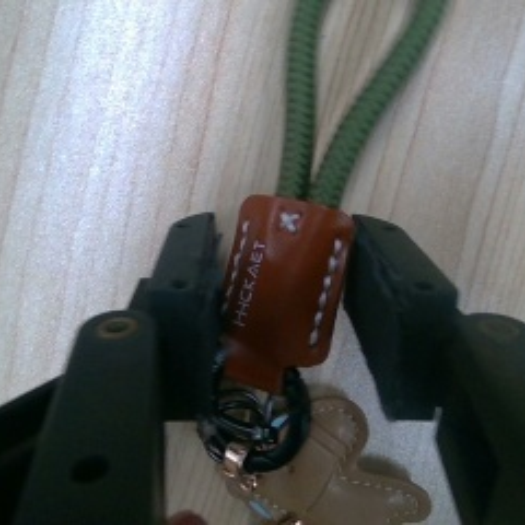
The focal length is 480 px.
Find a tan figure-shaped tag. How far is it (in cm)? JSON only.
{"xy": [318, 493], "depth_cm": 11.3}
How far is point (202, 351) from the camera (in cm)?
7.6
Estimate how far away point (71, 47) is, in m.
0.104
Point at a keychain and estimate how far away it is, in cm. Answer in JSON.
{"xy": [285, 440], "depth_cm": 10.0}
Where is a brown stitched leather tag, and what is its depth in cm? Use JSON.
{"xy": [294, 235], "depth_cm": 9.1}
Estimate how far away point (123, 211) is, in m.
0.108
